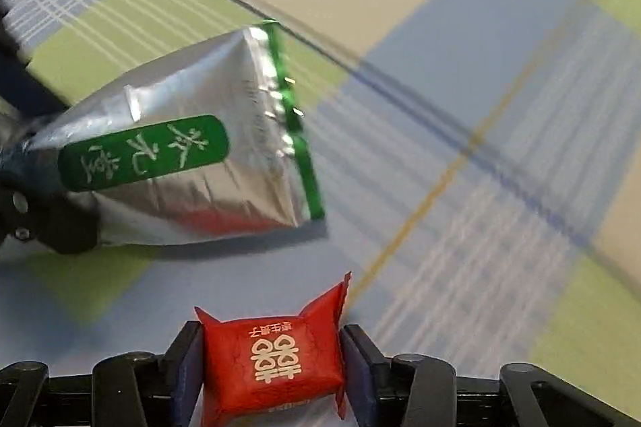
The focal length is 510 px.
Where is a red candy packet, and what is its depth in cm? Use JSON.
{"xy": [264, 364], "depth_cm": 12.6}
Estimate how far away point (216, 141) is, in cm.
16.9
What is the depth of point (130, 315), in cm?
17.6
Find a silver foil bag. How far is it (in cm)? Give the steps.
Location: (189, 148)
Edges: (131, 71), (169, 244)
Span in pixels = sqrt((169 - 131)^2 + (244 - 71)^2) = 177 px
True span ≈ 6.3 cm
Depth = focal length * true span / span in pixels = 510 * 6.3 / 177 = 18.2 cm
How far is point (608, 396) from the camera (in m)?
0.160
